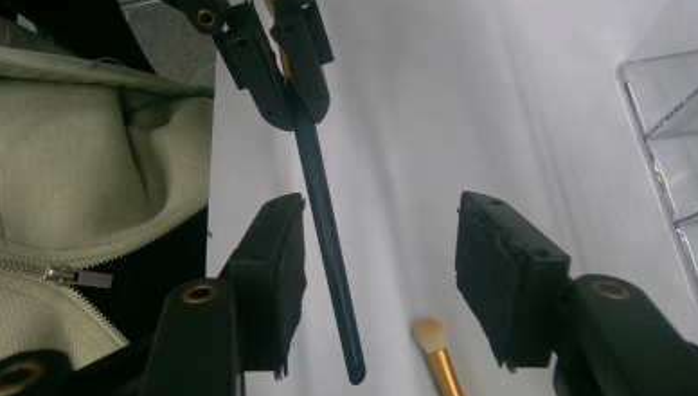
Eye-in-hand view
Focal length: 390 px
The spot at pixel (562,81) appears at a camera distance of 19.9 cm.
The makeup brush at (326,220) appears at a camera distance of 13.6 cm.
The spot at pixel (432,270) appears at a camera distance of 18.1 cm.
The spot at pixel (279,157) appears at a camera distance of 21.5 cm.
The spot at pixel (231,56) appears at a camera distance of 11.9 cm.
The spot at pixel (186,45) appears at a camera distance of 124.1 cm.
